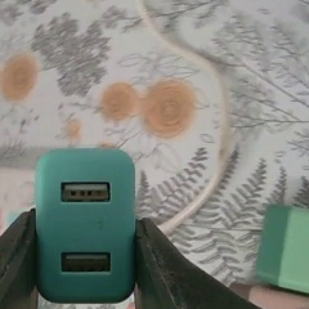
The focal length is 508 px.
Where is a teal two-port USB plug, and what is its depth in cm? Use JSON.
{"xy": [82, 191], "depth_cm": 13.0}
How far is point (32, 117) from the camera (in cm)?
41.0
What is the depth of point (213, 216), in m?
0.309
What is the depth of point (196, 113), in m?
0.325
